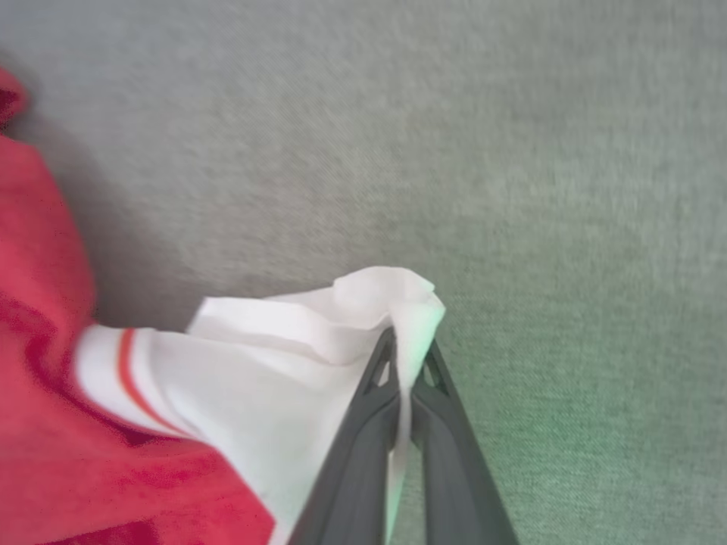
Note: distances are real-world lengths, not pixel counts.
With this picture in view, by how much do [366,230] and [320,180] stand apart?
0.079 feet

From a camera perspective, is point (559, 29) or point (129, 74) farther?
point (129, 74)

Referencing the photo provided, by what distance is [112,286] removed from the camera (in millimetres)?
154

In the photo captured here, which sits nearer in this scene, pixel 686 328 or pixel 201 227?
pixel 686 328

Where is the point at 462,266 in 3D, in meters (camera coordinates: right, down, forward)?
(0.031, -0.002, 0.116)

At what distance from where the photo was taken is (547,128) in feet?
0.364

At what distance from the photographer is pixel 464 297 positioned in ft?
0.379

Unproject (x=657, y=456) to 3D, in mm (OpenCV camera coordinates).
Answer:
(85, 54, 100)

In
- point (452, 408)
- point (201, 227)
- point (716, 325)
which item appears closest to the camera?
point (452, 408)

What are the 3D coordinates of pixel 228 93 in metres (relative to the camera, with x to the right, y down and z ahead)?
(-0.050, -0.066, 0.143)

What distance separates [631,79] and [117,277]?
0.193 meters

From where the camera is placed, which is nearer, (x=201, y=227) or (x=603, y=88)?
(x=603, y=88)

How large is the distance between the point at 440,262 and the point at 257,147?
77 millimetres

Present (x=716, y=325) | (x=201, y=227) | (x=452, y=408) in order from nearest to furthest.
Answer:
(x=452, y=408) < (x=716, y=325) < (x=201, y=227)

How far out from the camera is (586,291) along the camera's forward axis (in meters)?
0.106

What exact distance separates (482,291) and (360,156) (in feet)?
0.198

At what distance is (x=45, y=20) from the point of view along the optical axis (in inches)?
6.98

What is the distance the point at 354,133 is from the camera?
128 millimetres

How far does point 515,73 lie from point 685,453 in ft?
0.412

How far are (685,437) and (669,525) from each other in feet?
0.089

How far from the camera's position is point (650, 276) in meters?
0.101

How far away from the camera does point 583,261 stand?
0.348 ft

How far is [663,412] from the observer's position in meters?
0.099
